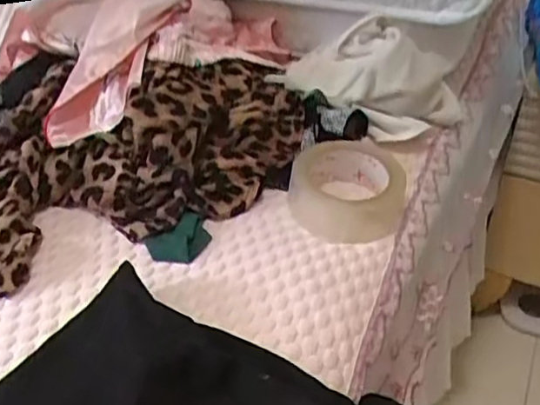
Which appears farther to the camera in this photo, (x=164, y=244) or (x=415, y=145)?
(x=415, y=145)

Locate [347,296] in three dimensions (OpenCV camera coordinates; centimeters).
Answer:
(6.5, 8.0, 53.6)

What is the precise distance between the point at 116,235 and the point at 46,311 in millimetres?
102

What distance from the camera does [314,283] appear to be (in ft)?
1.776

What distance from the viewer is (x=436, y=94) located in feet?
2.257

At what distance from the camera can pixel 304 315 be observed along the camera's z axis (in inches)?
20.31

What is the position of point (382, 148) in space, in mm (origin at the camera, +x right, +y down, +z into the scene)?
(115, -56, 652)

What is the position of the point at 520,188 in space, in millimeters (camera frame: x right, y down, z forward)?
(362, -21, 918)

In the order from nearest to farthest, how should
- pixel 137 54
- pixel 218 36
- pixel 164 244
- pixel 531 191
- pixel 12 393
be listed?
pixel 12 393 < pixel 164 244 < pixel 137 54 < pixel 218 36 < pixel 531 191

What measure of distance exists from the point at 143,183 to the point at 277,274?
15.1 centimetres

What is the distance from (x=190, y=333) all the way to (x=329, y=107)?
30.2 cm

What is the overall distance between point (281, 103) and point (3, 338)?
13.85 inches

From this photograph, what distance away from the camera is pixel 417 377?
2.223 ft

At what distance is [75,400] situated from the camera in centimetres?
43.3

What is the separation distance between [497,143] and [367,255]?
1.066ft

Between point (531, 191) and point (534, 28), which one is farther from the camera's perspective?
point (531, 191)

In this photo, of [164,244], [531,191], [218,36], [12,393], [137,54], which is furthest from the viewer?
[531,191]

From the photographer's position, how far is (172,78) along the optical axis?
24.53 inches

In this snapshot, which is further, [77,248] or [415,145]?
[415,145]

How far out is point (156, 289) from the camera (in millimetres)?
535

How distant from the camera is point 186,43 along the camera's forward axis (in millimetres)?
664

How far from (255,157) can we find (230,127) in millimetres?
47

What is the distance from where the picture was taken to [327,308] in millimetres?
523
